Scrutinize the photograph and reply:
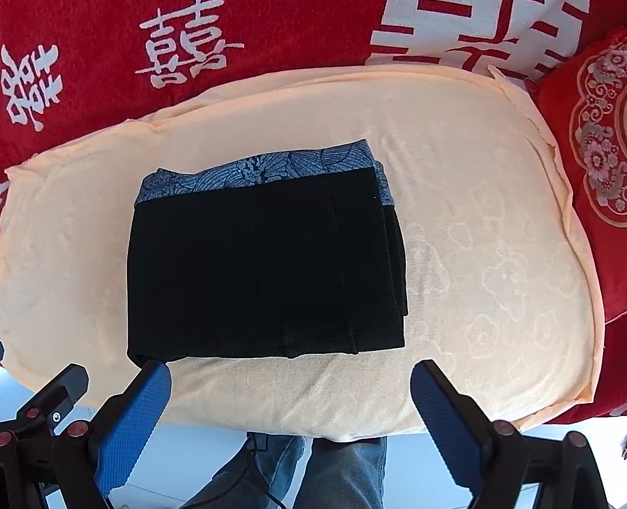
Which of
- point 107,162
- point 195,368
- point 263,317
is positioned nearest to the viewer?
point 263,317

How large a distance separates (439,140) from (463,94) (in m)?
0.102

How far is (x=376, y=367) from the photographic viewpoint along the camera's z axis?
30.1cm

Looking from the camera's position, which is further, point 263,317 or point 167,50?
point 167,50

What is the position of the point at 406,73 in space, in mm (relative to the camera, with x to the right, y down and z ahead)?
(137, -262, 374)

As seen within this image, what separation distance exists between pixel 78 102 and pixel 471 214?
61.1cm

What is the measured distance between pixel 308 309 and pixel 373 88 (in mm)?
315

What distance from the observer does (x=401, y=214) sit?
0.335 m

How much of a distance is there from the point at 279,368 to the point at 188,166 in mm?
286

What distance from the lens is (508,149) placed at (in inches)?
13.40

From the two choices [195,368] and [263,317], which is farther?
[195,368]

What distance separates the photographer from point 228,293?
256 millimetres

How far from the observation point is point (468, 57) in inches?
13.54

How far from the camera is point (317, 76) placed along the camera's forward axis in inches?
15.13

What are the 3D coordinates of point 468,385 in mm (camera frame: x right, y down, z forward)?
(176, 141, 289)

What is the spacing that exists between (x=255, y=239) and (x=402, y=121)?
0.249 m

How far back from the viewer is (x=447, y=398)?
8.3 centimetres

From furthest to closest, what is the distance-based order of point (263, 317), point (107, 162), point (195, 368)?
point (107, 162), point (195, 368), point (263, 317)

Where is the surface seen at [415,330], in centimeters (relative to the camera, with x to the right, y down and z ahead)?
(10.8, 7.9, 30.6)

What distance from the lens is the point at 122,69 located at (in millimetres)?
332

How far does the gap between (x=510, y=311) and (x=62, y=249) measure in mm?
638

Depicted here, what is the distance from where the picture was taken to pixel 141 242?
0.913ft
